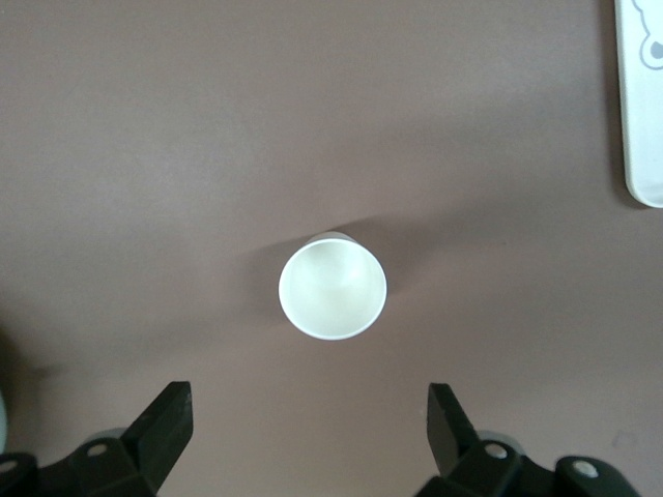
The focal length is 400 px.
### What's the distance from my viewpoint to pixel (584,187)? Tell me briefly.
The distance between the lens and pixel (584,187) is 35.9 cm.

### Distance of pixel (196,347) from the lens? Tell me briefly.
Pixel (196,347) is at a depth of 38.9 cm.

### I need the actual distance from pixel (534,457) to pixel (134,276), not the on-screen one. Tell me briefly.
distance from pixel (534,457) to pixel (134,276) is roughly 44.9 cm

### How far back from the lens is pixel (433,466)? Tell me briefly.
Seen from the camera, pixel (433,466) lies at a depth of 42.7 cm.

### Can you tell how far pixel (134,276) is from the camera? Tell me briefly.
The z-distance from the camera to pixel (134,276) is 37.1 cm.

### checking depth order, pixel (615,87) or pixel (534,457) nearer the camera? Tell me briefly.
Measured from the camera, the closer of pixel (615,87) and pixel (534,457) is pixel (615,87).

